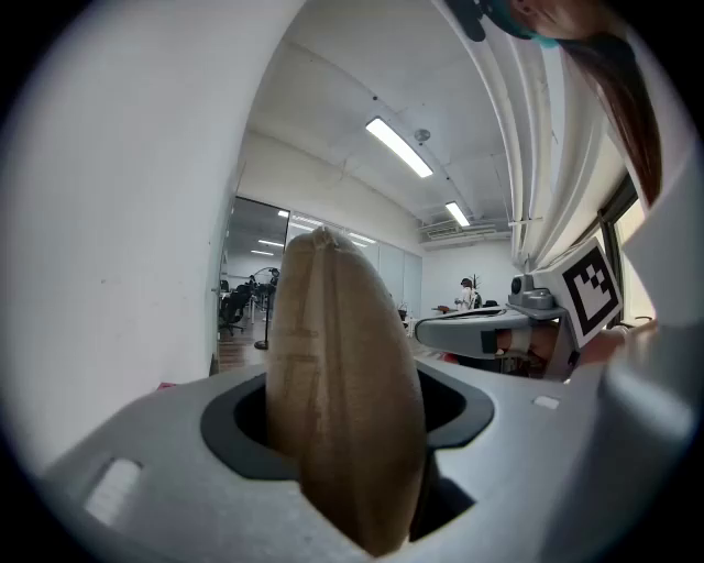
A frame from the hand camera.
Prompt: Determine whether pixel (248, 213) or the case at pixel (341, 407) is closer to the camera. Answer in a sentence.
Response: It's the case at pixel (341, 407).

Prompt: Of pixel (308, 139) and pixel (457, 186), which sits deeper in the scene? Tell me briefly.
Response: Pixel (457, 186), by depth.

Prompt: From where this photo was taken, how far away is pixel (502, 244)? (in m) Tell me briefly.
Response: Approximately 3.87 m.

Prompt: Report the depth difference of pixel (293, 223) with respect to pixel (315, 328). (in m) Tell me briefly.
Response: 2.76 m.

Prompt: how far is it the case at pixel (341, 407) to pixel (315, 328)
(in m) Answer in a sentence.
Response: It's about 0.03 m.

